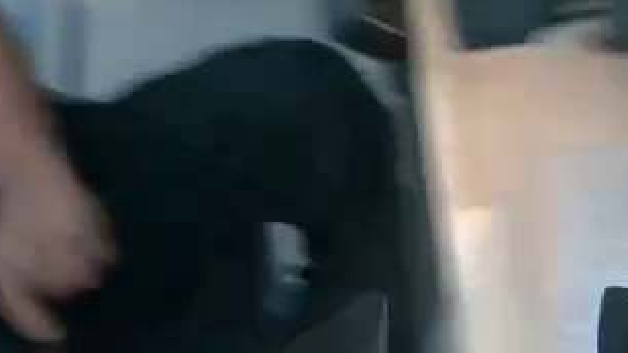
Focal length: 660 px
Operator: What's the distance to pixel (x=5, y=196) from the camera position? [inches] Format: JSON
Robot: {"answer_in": 17.8}
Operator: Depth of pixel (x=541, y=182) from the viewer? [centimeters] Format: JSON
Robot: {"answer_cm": 31.2}
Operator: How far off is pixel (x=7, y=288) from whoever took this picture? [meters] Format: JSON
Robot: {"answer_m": 0.438}
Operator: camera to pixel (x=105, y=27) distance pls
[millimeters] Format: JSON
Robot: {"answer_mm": 1864}
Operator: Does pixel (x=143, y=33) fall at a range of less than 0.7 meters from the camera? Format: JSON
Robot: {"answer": false}
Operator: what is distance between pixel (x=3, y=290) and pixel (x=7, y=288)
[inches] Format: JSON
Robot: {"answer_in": 0.1}
